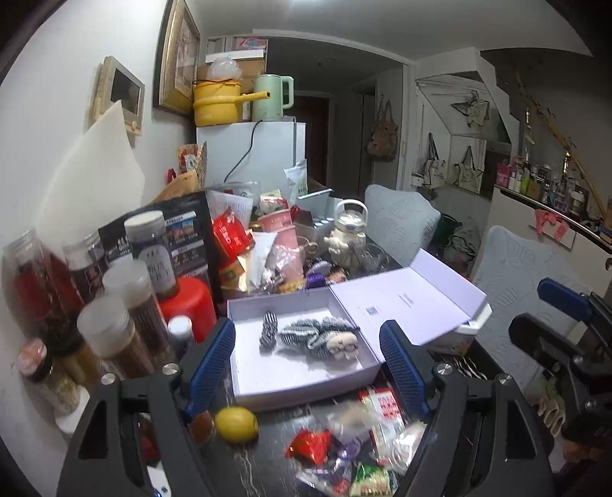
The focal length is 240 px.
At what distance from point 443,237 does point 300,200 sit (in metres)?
1.88

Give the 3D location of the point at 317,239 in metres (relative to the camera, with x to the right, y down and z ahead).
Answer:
(0.038, -0.059, 0.713)

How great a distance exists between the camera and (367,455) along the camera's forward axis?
0.761ft

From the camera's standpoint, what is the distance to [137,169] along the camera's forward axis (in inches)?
17.55

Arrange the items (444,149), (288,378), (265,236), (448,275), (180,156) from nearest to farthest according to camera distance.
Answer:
1. (288,378)
2. (448,275)
3. (265,236)
4. (180,156)
5. (444,149)

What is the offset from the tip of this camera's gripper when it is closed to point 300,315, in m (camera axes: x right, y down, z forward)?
(-0.010, 0.090, 0.370)

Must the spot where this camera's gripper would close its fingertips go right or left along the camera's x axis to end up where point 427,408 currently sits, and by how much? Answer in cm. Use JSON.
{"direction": "right", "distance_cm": 4.1}

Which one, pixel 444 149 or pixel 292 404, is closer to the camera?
pixel 292 404

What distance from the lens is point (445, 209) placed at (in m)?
2.17

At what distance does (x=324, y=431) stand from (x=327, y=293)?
1.000ft

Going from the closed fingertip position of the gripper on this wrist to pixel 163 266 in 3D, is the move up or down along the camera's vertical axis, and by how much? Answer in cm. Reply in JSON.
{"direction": "up", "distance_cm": 2.4}

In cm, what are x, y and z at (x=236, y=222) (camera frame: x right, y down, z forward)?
(-17.3, -9.1, 57.7)

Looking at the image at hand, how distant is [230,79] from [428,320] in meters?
1.11

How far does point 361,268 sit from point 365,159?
285.3 cm

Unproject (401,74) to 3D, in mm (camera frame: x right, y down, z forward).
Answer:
(885, -1680, 1512)

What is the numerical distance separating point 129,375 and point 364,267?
0.51 meters

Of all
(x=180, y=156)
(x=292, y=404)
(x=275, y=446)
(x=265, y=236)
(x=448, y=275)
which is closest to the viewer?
(x=275, y=446)

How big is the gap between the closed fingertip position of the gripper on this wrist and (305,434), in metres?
0.22

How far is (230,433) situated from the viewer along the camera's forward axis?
228mm

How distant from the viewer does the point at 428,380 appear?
0.07 m

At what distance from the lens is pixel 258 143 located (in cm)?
96.3

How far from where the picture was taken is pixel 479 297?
369 millimetres

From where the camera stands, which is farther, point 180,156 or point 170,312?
point 180,156

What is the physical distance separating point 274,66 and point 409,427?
9.993 ft

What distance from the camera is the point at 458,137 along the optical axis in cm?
184.3

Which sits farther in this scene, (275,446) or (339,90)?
(339,90)

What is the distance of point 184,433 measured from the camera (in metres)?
0.05
